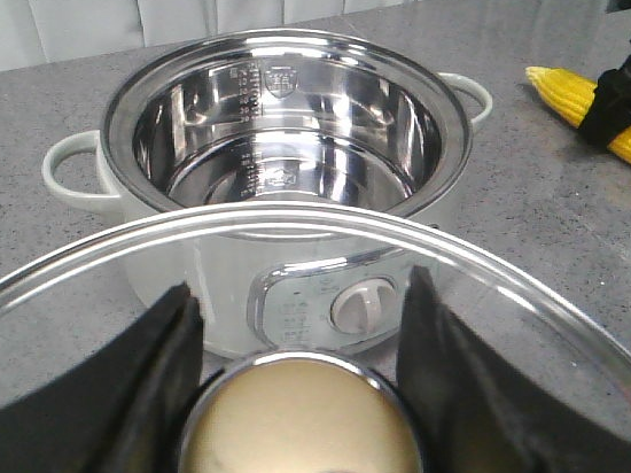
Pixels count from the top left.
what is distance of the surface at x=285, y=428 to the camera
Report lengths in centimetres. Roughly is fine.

9 centimetres

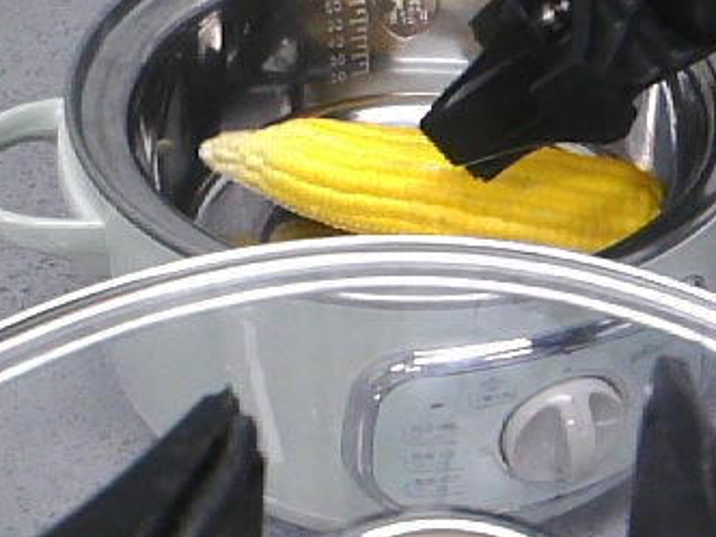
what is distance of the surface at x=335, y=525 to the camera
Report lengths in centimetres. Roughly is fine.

33 centimetres

